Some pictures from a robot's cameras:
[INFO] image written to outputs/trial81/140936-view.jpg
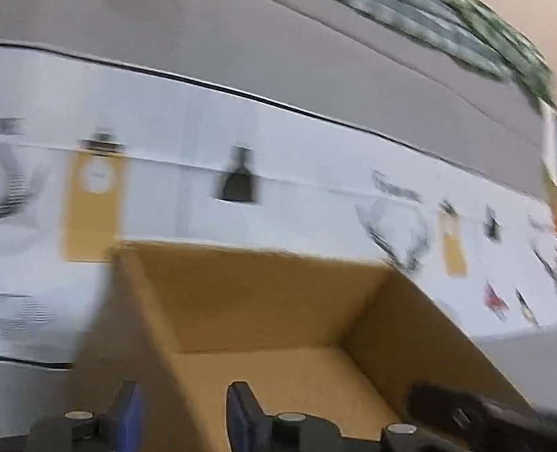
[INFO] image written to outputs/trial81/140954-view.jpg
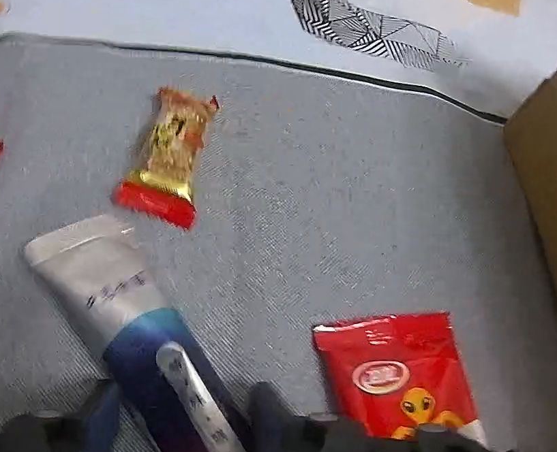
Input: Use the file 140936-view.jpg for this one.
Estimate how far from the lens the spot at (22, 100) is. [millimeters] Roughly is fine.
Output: 418
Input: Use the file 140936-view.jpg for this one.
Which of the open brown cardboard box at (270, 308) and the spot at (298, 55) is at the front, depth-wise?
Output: open brown cardboard box at (270, 308)
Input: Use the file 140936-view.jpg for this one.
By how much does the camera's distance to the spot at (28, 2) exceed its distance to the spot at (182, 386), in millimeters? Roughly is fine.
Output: 191
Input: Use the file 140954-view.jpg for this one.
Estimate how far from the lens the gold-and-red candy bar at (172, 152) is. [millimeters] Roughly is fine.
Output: 207
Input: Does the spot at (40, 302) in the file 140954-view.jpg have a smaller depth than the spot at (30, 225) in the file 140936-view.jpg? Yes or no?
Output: Yes
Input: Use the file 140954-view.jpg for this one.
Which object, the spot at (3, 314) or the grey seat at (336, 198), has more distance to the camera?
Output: grey seat at (336, 198)
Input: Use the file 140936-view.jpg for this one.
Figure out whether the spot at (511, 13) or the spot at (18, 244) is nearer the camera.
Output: spot at (18, 244)
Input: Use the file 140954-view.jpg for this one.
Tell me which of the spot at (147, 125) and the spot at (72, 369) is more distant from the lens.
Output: spot at (147, 125)
